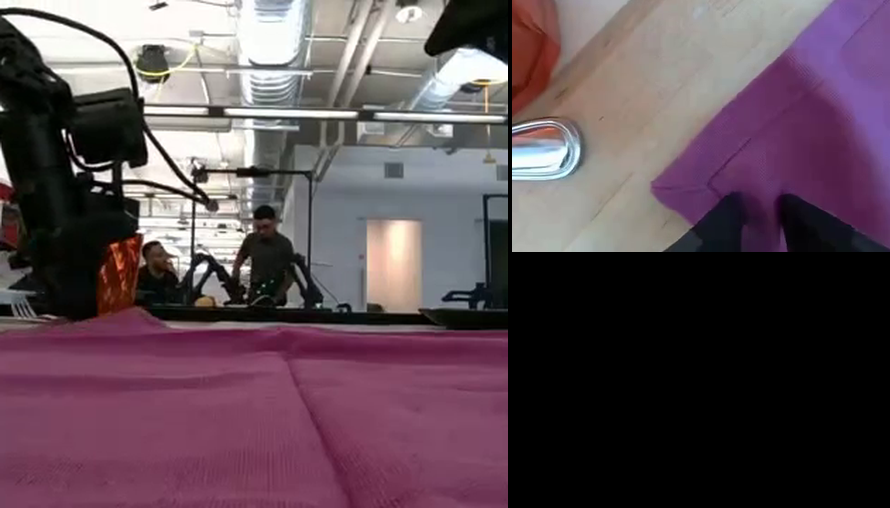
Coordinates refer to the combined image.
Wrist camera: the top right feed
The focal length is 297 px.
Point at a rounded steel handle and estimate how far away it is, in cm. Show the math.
Pixel: (522, 151)
Endpoints: (514, 123), (514, 180)
Size in pixels = 180 − 123 = 57 px
Physical size ≈ 1.7 cm
Depth = focal length × physical size ÷ size in pixels = 297 × 1.7 ÷ 57 = 8.9 cm
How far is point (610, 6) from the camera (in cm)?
8.4
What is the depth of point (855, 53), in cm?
10.1
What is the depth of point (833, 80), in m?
0.100
